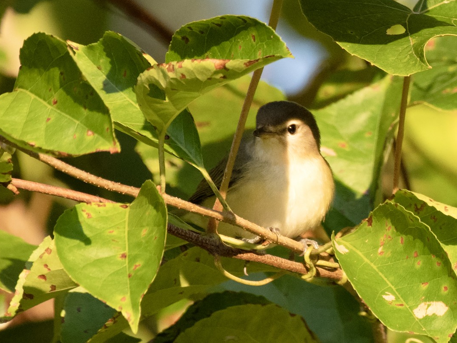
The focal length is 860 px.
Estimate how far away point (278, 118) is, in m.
0.397
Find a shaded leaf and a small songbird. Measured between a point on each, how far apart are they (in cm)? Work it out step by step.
Shaded leaf: pixel (357, 146), depth ~ 36.7 cm
Small songbird: pixel (275, 175), depth ~ 39.2 cm
Offset across the image ~ 3.5 cm
Depth offset = 39.2 - 36.7 = 2.5 cm
Total distance = sqrt(offset across the image**2 + depth offset**2) = sqrt(3.5**2 + 2.5**2) = 4.3 cm
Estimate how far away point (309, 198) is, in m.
0.388
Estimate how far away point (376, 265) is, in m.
0.254
